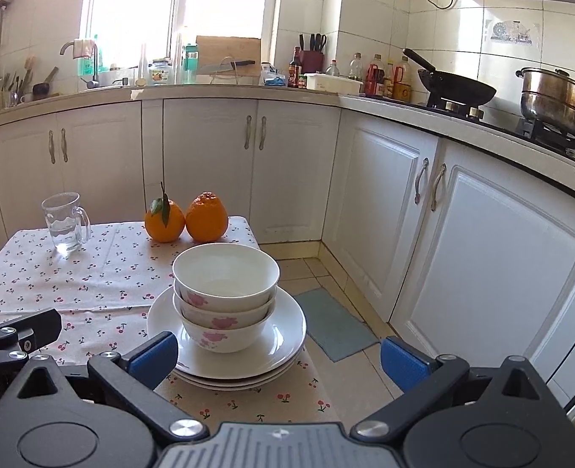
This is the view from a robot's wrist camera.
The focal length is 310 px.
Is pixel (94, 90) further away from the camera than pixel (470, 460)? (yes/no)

Yes.

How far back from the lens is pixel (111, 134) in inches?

42.6 inches.

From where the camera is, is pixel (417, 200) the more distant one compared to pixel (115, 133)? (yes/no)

No.

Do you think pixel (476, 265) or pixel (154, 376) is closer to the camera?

Pixel (154, 376).

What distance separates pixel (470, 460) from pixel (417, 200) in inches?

37.7 inches.

